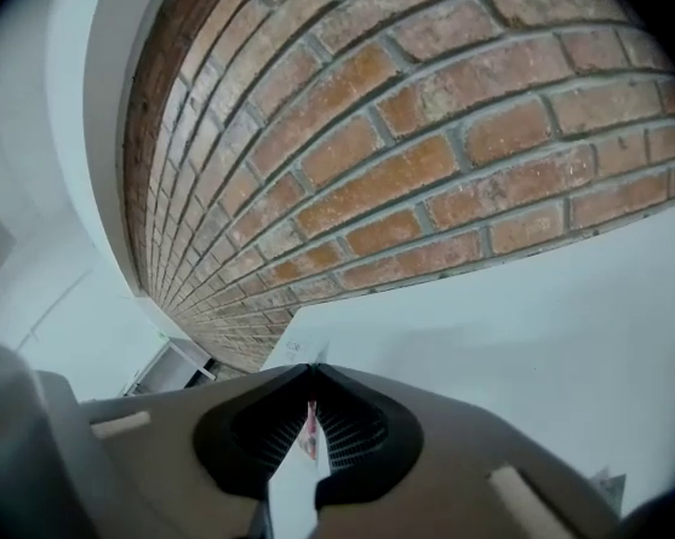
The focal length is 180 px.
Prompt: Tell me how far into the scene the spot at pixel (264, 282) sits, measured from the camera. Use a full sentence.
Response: The spot at pixel (264, 282) sits 417 mm from the camera.

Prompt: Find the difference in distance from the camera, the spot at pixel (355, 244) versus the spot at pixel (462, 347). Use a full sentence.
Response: The extra depth of the spot at pixel (355, 244) over the spot at pixel (462, 347) is 111 mm.

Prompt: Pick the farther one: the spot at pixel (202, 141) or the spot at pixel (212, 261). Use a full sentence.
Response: Of the spot at pixel (202, 141) and the spot at pixel (212, 261), the more remote from the camera is the spot at pixel (212, 261).

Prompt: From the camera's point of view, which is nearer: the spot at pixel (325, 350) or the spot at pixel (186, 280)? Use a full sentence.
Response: Between the spot at pixel (325, 350) and the spot at pixel (186, 280), the one that comes first in depth is the spot at pixel (325, 350).

